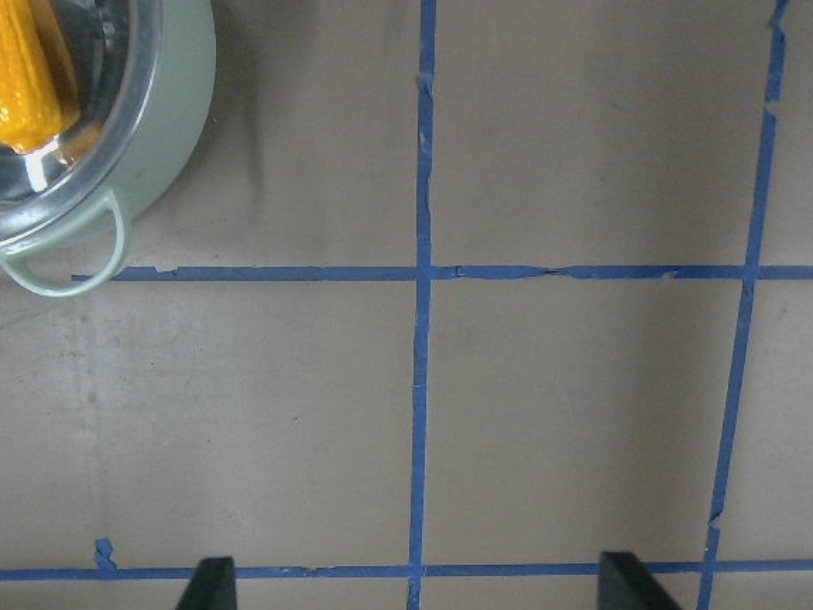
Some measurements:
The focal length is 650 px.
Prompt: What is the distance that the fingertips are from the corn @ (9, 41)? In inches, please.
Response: That's about 13.7 in.

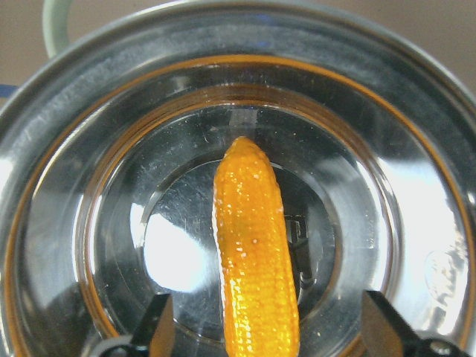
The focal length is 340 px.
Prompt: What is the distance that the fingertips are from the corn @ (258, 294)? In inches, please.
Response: That's about 0.8 in.

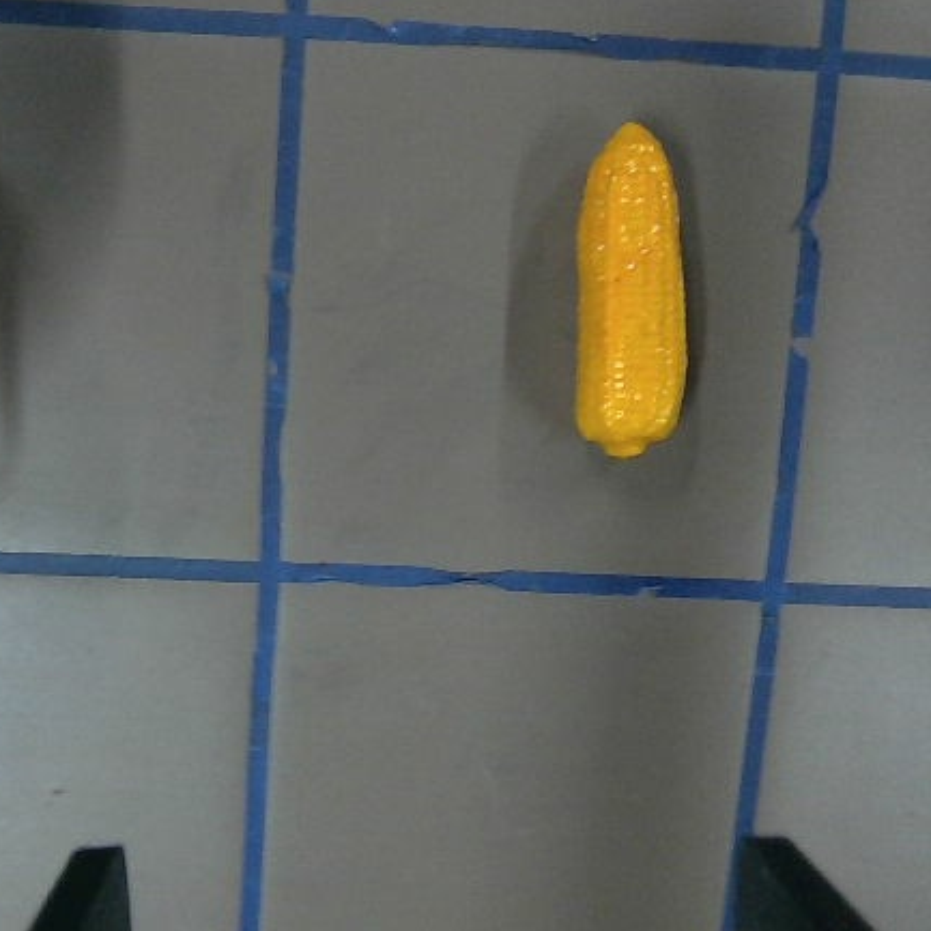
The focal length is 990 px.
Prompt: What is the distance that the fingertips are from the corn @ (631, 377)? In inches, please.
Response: That's about 11.3 in.

